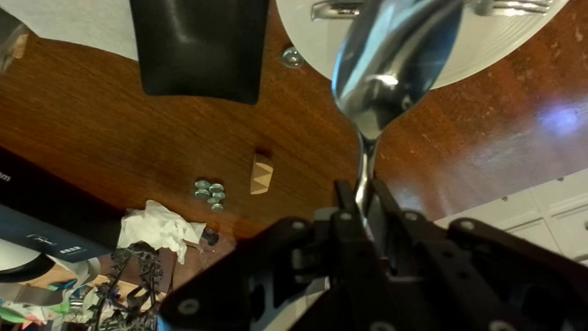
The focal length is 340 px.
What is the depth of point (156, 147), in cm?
41.1
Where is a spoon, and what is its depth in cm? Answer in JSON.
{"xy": [398, 42], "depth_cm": 12.5}
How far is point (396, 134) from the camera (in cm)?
42.0
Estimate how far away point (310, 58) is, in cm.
28.8
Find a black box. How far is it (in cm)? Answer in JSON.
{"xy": [58, 221], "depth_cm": 43.4}
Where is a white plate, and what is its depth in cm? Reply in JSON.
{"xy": [493, 36], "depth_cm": 28.4}
